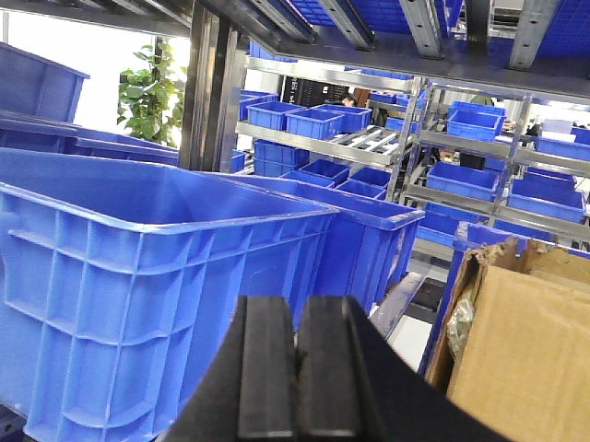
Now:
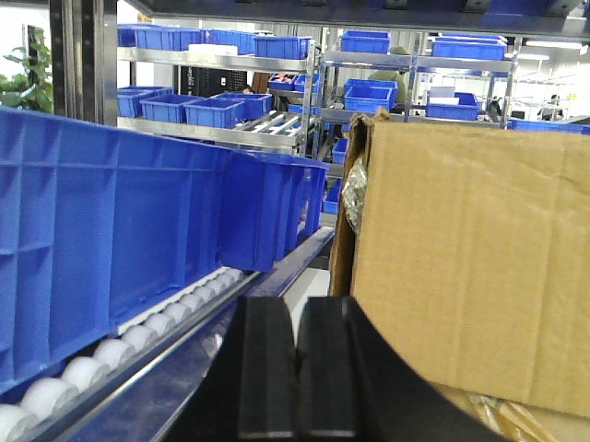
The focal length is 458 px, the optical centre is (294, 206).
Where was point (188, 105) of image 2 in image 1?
[290, 114]
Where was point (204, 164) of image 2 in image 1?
[312, 229]
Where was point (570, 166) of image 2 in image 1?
out of view
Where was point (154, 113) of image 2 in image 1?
[257, 119]
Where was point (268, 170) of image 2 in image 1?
[368, 232]
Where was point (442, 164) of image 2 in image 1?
[551, 321]
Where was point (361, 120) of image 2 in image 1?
[475, 256]
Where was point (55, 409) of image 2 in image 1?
out of view
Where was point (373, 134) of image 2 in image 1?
[485, 276]
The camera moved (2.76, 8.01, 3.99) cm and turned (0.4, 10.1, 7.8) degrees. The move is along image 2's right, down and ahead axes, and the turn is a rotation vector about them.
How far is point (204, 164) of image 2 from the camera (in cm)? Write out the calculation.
Match in image 1: (312, 229)
Lens distortion: small
Corrected for the turn = (312, 229) rotated by (-0.4, -10.1, -7.8) degrees = (234, 235)
Disparity in y = 235 - 164 = 71 px
Pixels from centre = 235 - 206 = 29 px
Depth = (focal length · move down - pixels from centre · move ahead) / disparity = (458 · 8.01 - 29 · 3.99) / 71 = (3668.58 - 115.71) / 71 = 3552.87 / 71 = 50.0 cm
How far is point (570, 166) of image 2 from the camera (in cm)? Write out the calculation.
Match in image 1: out of view, so can't triangulate
Depth ≈ 25.4 cm
